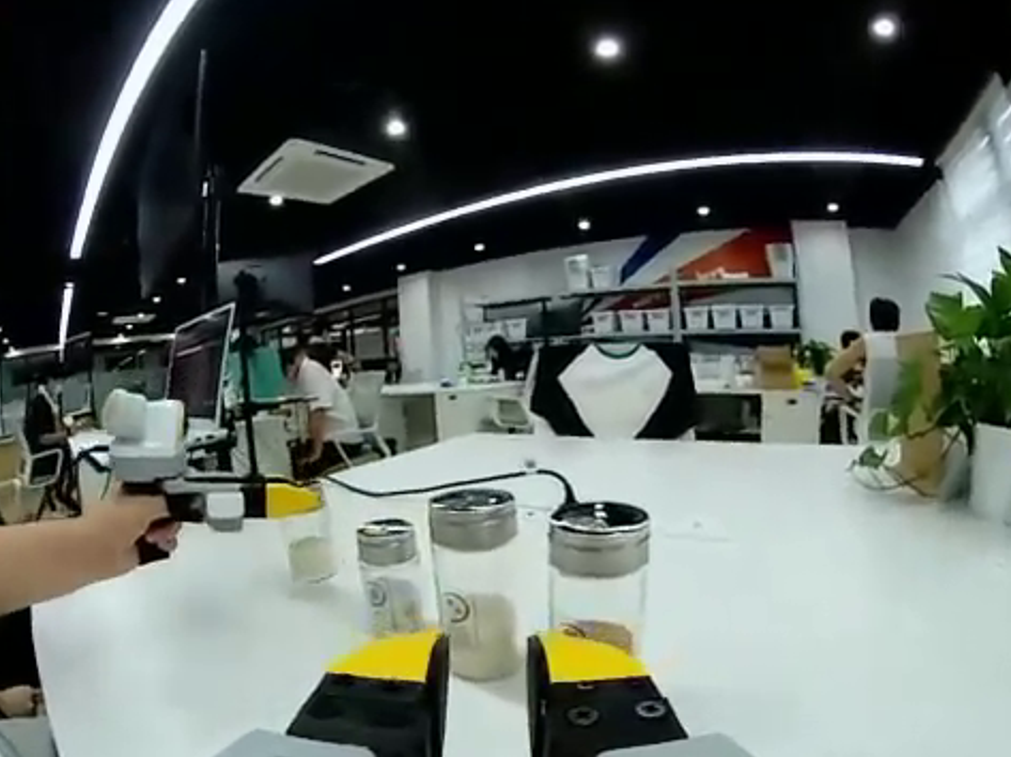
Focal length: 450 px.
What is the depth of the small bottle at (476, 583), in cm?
27.3
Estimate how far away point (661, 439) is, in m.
1.137
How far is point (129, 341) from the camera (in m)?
4.352
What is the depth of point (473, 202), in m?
3.980
